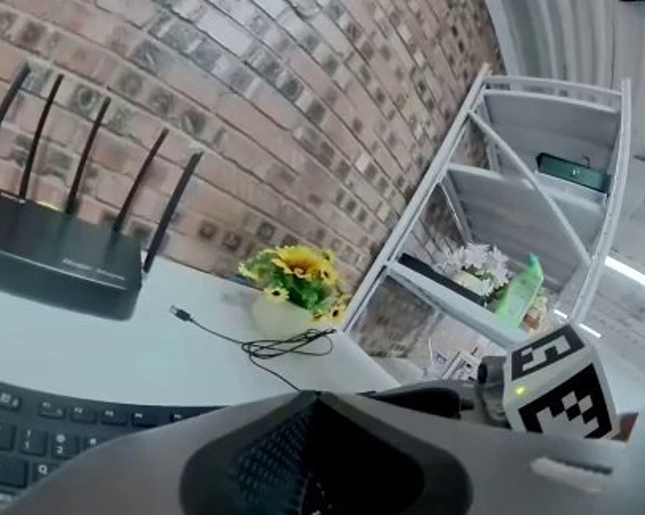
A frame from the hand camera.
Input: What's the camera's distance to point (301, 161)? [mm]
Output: It's roughly 551 millimeters from the lens.
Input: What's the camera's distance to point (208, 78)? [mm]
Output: It's roughly 369 millimeters from the lens.
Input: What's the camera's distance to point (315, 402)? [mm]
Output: It's roughly 96 millimeters from the lens.
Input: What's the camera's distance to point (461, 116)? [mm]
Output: It's roughly 777 millimeters from the lens.
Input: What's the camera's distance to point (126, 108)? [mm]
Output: It's roughly 307 millimeters from the lens.
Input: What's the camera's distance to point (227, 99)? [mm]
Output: It's roughly 405 millimeters from the lens.
